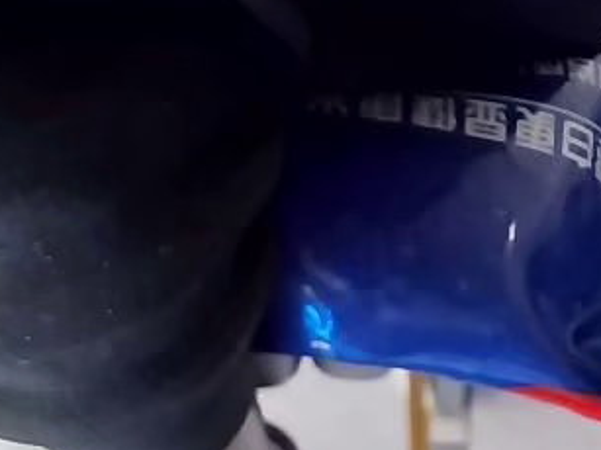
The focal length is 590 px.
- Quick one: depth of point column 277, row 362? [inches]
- Depth: 3.9 inches.
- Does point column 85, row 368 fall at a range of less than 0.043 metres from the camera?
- No
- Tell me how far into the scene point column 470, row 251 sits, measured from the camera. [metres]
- Approximately 0.089 metres.
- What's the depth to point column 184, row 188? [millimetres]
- Roughly 71 millimetres from the viewpoint.
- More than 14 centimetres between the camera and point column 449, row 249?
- No
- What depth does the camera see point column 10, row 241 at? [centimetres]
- Approximately 6.0 centimetres.
